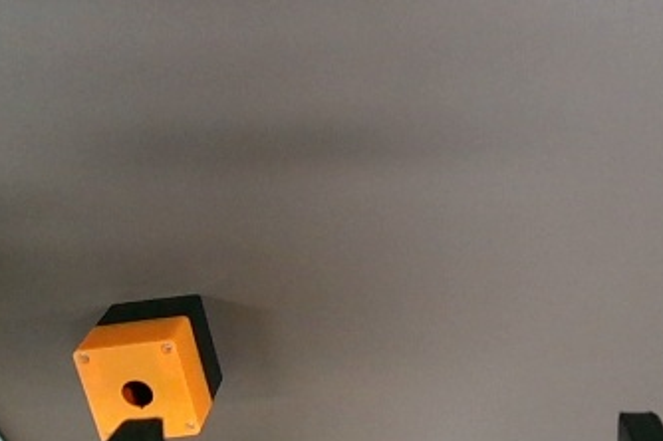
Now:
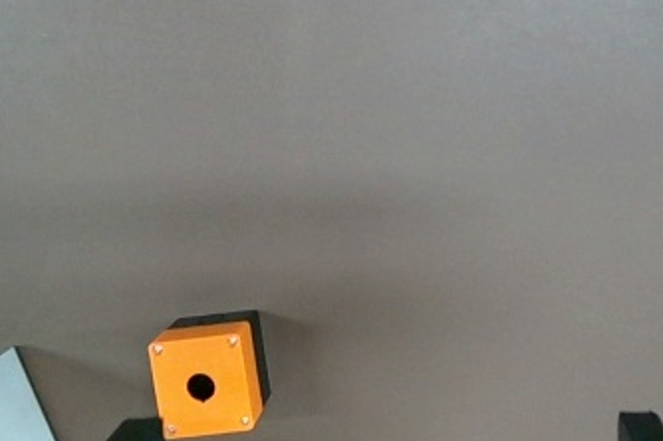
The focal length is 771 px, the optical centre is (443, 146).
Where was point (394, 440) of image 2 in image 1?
[360, 419]
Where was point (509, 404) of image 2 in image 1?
[484, 382]
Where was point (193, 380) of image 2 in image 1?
[128, 387]
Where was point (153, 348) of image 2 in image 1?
[80, 355]
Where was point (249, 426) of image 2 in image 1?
[195, 429]
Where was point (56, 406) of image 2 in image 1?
out of view
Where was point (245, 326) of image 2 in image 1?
[183, 323]
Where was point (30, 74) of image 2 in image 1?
out of view
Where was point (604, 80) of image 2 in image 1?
[597, 28]
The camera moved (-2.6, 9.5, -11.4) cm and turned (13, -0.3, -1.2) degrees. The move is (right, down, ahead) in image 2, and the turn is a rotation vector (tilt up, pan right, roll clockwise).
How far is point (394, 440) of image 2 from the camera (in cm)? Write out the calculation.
Match in image 1: (360, 419)
Lens distortion: small
With the camera's turn undone = (360, 419) rotated by (-13, 0.3, 1.2) degrees = (346, 635)
Shift in y = 635 - 440 = 195 px
Pixels from centre = 635 - 146 = 489 px
Depth = (focal length * move down - pixels from centre * move ahead) / shift = (771 * 9.5 - 489 * (-11.4)) / 195 = (7324.5 - (-5574.6)) / 195 = 12899.1 / 195 = 66.1 cm
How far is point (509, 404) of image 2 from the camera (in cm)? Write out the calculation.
Match in image 1: (484, 382)
Lens distortion: small
With the camera's turn undone = (484, 382) rotated by (-13, 0.3, 1.2) degrees = (485, 593)
Shift in y = 593 - 404 = 189 px
Pixels from centre = 593 - 146 = 447 px
Depth = (focal length * move down - pixels from centre * move ahead) / shift = (771 * 9.5 - 447 * (-11.4)) / 189 = (7324.5 - (-5095.8)) / 189 = 12420.3 / 189 = 65.7 cm
